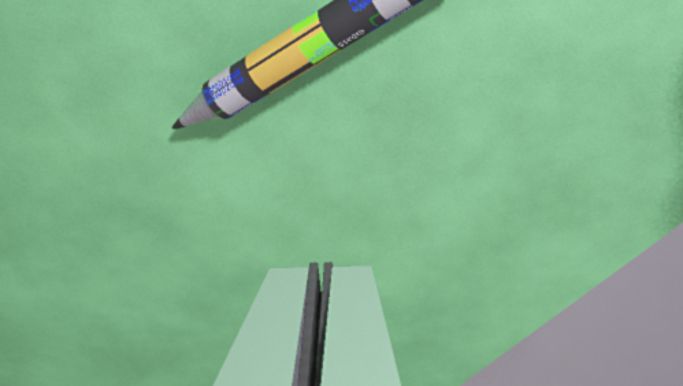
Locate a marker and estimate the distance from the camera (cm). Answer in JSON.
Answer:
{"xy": [325, 32], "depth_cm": 25.4}

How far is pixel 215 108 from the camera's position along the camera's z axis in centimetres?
27.6

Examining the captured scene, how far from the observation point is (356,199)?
326 mm

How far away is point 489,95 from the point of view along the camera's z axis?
0.287 metres

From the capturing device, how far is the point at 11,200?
0.334 meters

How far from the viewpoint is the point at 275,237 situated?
0.344 metres

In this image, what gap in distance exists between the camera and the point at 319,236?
34.3 cm

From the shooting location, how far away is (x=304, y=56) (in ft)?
0.852

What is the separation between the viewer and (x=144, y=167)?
31.9cm

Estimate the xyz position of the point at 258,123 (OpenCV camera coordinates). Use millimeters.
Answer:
(-36, -30, 301)

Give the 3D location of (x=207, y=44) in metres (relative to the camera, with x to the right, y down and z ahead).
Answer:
(-0.053, -0.059, 0.277)
